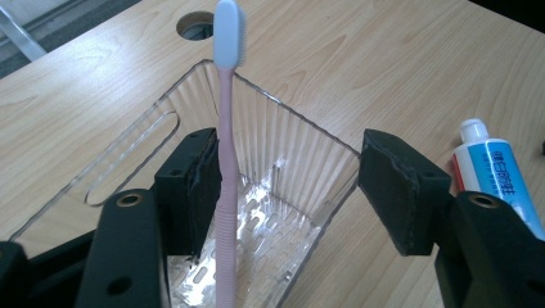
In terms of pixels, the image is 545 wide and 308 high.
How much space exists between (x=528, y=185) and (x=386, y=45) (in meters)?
0.182

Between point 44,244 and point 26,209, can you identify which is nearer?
point 44,244

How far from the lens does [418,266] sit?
0.198m

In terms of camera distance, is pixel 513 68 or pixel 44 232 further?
pixel 513 68

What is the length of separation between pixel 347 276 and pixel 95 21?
1.445 m

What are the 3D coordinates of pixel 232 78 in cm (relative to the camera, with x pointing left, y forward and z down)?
(1.8, 12.7, -3.4)

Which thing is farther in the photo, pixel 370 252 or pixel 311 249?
pixel 370 252

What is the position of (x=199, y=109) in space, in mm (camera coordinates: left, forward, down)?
(40, 154, -24)

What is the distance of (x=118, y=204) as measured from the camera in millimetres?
71

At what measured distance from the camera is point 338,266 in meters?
0.198

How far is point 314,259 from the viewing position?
0.200 metres

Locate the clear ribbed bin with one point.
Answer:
[266,193]

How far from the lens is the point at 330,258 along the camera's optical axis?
200 mm

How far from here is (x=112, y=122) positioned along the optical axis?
25.2cm

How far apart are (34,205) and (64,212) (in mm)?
155

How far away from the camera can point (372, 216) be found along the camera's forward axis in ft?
0.702

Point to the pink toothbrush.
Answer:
[225, 168]

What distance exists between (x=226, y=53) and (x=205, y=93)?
36 millimetres

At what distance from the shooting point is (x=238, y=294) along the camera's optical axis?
188 millimetres
